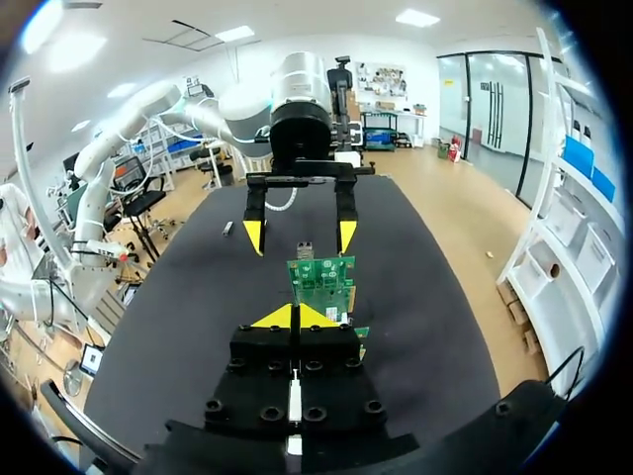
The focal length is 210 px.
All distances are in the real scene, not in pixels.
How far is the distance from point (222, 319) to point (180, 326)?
8.4 centimetres

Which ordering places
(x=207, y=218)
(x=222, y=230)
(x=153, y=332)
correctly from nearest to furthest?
(x=153, y=332), (x=222, y=230), (x=207, y=218)

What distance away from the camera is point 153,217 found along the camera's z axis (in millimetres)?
2385

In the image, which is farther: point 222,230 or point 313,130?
point 222,230

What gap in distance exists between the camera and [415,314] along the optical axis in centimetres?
27.4

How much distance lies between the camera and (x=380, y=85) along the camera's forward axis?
3.001 m

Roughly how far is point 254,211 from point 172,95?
1.823ft

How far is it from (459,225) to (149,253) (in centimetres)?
271.7

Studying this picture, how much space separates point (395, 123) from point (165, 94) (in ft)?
13.130

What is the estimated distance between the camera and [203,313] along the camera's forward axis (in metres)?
0.318

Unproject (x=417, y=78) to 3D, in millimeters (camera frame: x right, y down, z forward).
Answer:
(2235, -2976, 2812)

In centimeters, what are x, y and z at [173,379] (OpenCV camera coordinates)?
(-19.7, 22.6, 20.9)

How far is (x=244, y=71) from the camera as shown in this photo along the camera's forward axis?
2764mm

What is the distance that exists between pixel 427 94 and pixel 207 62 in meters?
4.318

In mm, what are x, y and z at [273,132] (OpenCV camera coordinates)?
(-32, -104, 202)

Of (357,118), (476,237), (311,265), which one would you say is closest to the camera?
(311,265)

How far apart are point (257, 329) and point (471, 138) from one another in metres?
4.497

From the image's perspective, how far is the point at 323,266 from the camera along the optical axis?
7.70 inches

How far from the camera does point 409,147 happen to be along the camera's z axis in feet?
11.432

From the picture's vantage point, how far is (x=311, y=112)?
0.190 meters

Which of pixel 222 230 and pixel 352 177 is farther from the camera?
pixel 222 230

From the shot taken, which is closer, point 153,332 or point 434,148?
point 153,332

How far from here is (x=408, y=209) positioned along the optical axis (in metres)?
0.512
